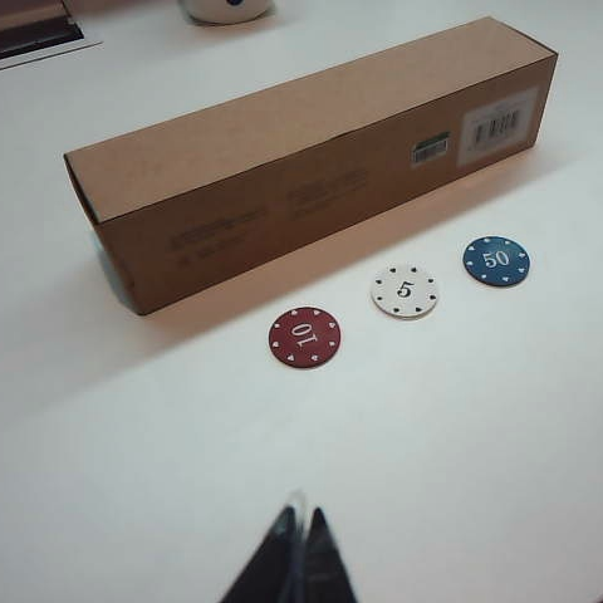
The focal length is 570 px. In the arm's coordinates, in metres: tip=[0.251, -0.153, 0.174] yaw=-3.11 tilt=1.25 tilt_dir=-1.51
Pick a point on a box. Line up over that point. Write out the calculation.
Box: at (322, 152)
Spot straight below the gripper: below the picture
Offset right in the picture ≈ -0.018 m
Offset up in the picture ≈ 0.229 m
Picture right, in the arm's axes = (cos(yaw), sin(yaw)) = (cos(-3.11), sin(-3.11)) = (-1.000, -0.032)
Picture up, in the arm's axes = (-sin(yaw), cos(yaw)) = (0.032, -1.000)
Move = offset right · picture right + offset up · picture up = -0.018 · (-1.000, -0.032) + 0.229 · (0.032, -1.000) = (0.025, -0.228) m
Target = tip + move = (0.251, -0.153) + (0.025, -0.228) = (0.276, -0.381) m
Length of the move = √(0.025² + (-0.228)²) = 0.229 m
Already lined up (within 0.02 m)? 0.229 ≥ 0.02, so no
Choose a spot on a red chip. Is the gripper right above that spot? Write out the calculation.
Red chip: at (303, 337)
Spot straight below the gripper: below the picture
Offset right in the picture ≈ -0.029 m
Offset up in the picture ≈ 0.153 m
Picture right, in the arm's axes = (cos(yaw), sin(yaw)) = (cos(-3.11), sin(-3.11)) = (-1.000, -0.032)
Picture up, in the arm's axes = (-sin(yaw), cos(yaw)) = (0.032, -1.000)
Move = offset right · picture right + offset up · picture up = -0.029 · (-1.000, -0.032) + 0.153 · (0.032, -1.000) = (0.034, -0.152) m
Target = tip + move = (0.251, -0.153) + (0.034, -0.152) = (0.285, -0.305) m
Length of the move = √(0.034² + (-0.152)²) = 0.156 m
Lined up (within 0.02 m)? 0.156 ≥ 0.02, so no
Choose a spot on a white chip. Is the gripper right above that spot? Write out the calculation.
White chip: at (403, 292)
Spot straight below the gripper: below the picture
Offset right in the picture ≈ 0.025 m
Offset up in the picture ≈ 0.185 m
Picture right, in the arm's axes = (cos(yaw), sin(yaw)) = (cos(-3.11), sin(-3.11)) = (-1.000, -0.032)
Picture up, in the arm's axes = (-sin(yaw), cos(yaw)) = (0.032, -1.000)
Move = offset right · picture right + offset up · picture up = 0.025 · (-1.000, -0.032) + 0.185 · (0.032, -1.000) = (-0.019, -0.186) m
Target = tip + move = (0.251, -0.153) + (-0.019, -0.186) = (0.232, -0.339) m
Length of the move = √((-0.019)² + (-0.186)²) = 0.187 m
Lined up (within 0.02 m)? 0.187 ≥ 0.02, so no
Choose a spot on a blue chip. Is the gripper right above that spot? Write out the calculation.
Blue chip: at (496, 263)
Spot straight below the gripper: below the picture
Offset right in the picture ≈ 0.080 m
Offset up in the picture ≈ 0.209 m
Picture right, in the arm's axes = (cos(yaw), sin(yaw)) = (cos(-3.11), sin(-3.11)) = (-1.000, -0.032)
Picture up, in the arm's axes = (-sin(yaw), cos(yaw)) = (0.032, -1.000)
Move = offset right · picture right + offset up · picture up = 0.080 · (-1.000, -0.032) + 0.209 · (0.032, -1.000) = (-0.073, -0.212) m
Target = tip + move = (0.251, -0.153) + (-0.073, -0.212) = (0.178, -0.365) m
Length of the move = √((-0.073)² + (-0.212)²) = 0.224 m
Lined up (within 0.02 m)? 0.224 ≥ 0.02, so no
